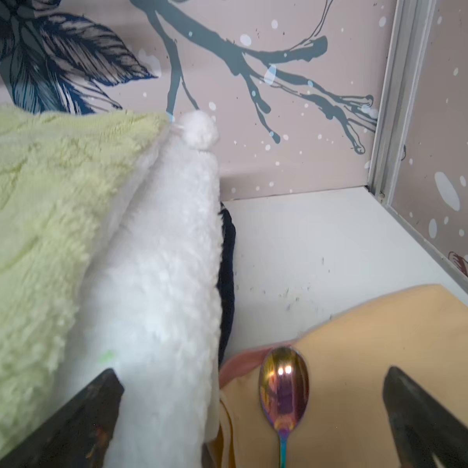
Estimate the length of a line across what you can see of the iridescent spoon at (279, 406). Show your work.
Physical size ≈ 3.4 cm
Edges: (261, 406), (306, 406)
Size in pixels = 306 − 261 = 45 px
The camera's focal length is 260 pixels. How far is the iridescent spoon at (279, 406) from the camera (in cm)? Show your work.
Depth = focal length × physical size / size in pixels = 260 × 3.4 / 45 = 19.6 cm
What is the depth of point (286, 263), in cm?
34.7
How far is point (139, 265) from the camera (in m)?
0.139
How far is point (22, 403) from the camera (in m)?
0.079
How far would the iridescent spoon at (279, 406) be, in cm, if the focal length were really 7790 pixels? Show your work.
Depth = focal length × physical size / size in pixels = 7790 × 3.4 / 45 = 588.6 cm
